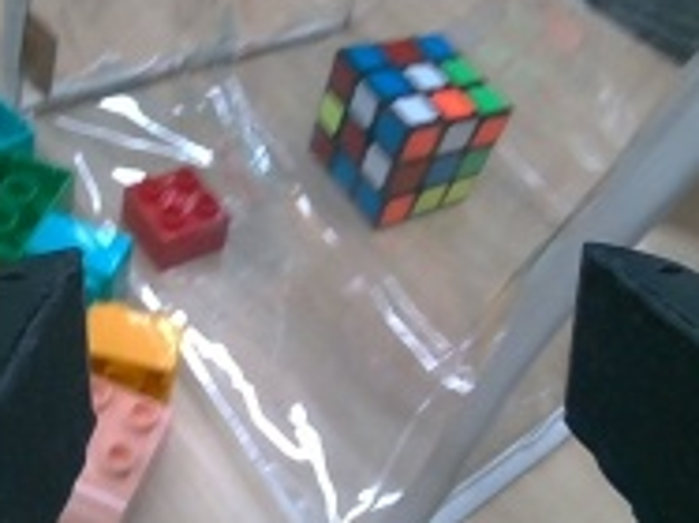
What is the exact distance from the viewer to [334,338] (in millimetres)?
314

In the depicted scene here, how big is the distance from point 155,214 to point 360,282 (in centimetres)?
8.9

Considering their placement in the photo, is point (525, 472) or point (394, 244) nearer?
point (525, 472)

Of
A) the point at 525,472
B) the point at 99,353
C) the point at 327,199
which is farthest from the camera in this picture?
the point at 327,199

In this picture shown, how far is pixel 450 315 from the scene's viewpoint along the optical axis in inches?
13.35

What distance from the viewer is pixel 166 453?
0.265 metres

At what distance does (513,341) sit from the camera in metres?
0.161

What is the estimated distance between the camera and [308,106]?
1.326ft

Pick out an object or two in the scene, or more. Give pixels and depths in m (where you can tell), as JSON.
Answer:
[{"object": "bricks", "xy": [5, 203], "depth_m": 0.283}, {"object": "cube", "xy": [416, 125]}]

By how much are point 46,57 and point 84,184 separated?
53 millimetres

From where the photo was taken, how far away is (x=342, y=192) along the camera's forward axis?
0.369 metres

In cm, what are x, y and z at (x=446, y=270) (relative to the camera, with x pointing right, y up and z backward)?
(4.0, -0.4, -35.5)

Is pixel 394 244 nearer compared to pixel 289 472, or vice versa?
pixel 289 472

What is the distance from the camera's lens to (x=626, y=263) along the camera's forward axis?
9.5 cm

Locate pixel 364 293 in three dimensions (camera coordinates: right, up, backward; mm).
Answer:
(5, -13, -334)

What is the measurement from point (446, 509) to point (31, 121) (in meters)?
0.233

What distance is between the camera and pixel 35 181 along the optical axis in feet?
0.962

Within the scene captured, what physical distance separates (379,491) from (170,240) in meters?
0.117
